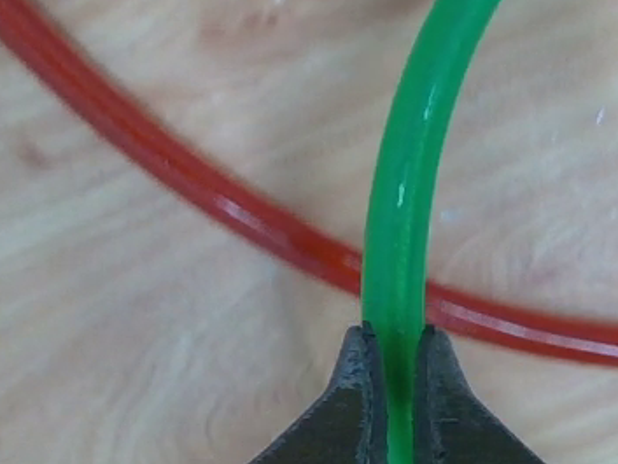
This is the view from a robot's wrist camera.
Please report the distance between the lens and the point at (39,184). 22.0 cm
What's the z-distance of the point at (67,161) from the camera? 21.9 cm
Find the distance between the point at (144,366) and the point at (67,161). 6.1 cm
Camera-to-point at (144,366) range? 22.3 cm
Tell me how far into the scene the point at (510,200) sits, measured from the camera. 21.6 cm
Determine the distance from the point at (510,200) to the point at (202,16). 10.0 cm
